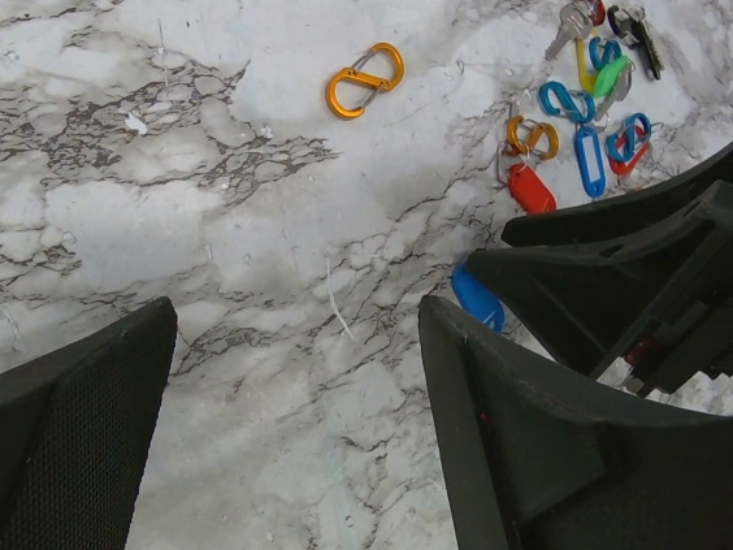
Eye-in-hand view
To bring the orange clip @ (x=350, y=74) horizontally closer to the blue clip @ (x=477, y=299), is moving it leftward in the image the wrong way?
yes
To help someone find the blue clip @ (x=477, y=299), should I tell them to look right of the orange clip @ (x=350, y=74) in the image?
yes
Where would you grab the red-tagged key @ (x=529, y=191), its left or right side, to pull it in toward the middle of the image?
left
